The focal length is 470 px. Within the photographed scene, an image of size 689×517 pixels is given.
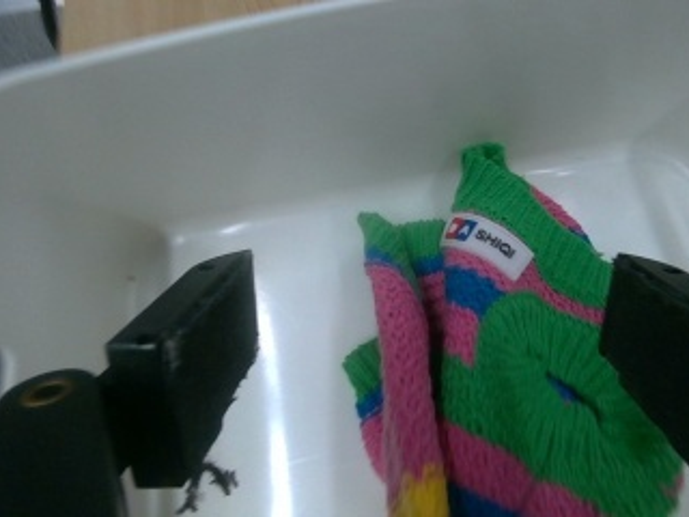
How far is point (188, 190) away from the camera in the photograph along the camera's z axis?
18.7cm

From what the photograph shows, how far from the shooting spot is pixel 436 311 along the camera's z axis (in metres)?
0.152

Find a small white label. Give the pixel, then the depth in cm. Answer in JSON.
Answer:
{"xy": [483, 240], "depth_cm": 15.5}

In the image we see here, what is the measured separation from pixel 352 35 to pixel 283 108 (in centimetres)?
3.4

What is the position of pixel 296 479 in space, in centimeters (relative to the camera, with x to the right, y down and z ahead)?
(-1.7, 8.2, 17.5)

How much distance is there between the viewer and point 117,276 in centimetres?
20.0

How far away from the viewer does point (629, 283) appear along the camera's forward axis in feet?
0.265

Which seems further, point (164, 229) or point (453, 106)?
point (164, 229)

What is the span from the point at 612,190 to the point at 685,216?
0.103ft

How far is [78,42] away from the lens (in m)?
0.254

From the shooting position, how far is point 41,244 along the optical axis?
0.165 m

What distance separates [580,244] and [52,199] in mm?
182

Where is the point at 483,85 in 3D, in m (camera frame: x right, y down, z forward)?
(0.047, -0.059, 0.155)

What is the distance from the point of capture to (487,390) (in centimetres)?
13.3

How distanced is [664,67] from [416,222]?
0.104 m

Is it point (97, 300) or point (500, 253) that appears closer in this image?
point (500, 253)

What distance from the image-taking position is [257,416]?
183mm

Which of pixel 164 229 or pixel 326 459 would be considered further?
pixel 164 229
